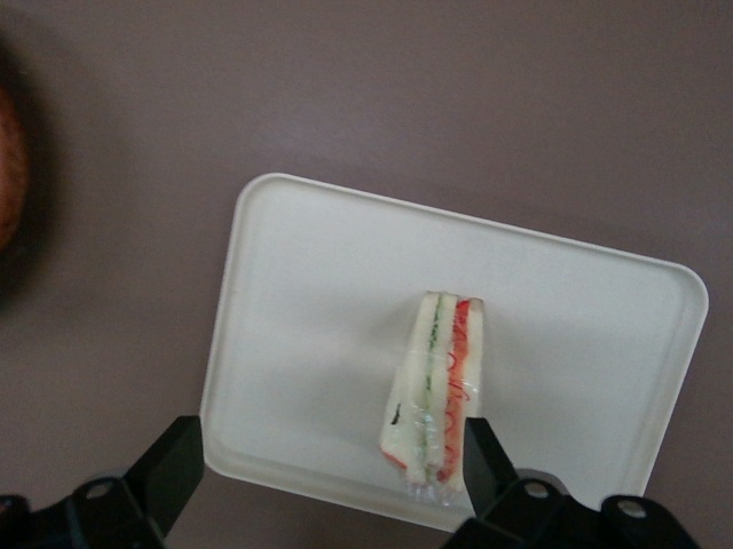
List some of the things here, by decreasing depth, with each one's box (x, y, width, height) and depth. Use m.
white tray: [202, 174, 506, 356], 0.359 m
wrapped sandwich: [380, 292, 103, 208], 0.318 m

